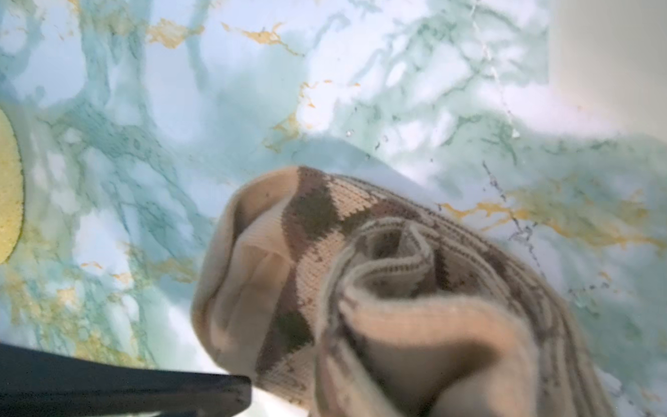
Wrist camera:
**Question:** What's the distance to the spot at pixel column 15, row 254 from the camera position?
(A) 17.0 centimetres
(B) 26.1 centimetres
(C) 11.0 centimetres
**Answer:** (B) 26.1 centimetres

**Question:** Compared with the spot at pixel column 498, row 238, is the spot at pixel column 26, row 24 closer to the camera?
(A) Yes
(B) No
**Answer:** (B) No

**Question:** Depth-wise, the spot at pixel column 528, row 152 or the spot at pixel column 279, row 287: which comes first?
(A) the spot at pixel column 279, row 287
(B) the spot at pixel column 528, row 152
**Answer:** (B) the spot at pixel column 528, row 152

